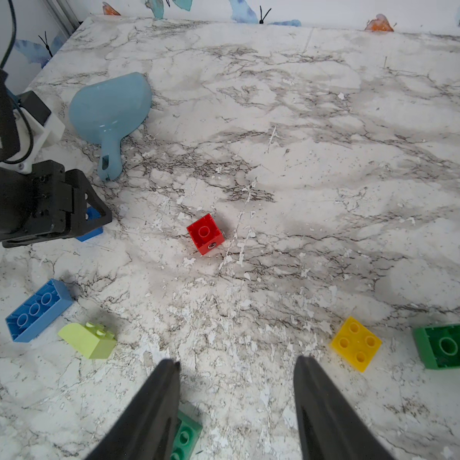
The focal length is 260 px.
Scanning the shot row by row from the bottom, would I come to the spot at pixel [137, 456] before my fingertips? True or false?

True.

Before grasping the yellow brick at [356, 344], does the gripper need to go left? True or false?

False.

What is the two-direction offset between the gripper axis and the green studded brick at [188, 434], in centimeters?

Left: 4 centimeters; down: 17 centimeters.

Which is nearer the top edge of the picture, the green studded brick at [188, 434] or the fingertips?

The fingertips.

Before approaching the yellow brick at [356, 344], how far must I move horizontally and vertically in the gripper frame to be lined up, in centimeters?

Right: 11 centimeters; down: 10 centimeters.

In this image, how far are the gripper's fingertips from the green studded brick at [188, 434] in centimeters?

18 centimeters.

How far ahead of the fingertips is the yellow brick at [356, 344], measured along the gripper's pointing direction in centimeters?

10 centimeters.

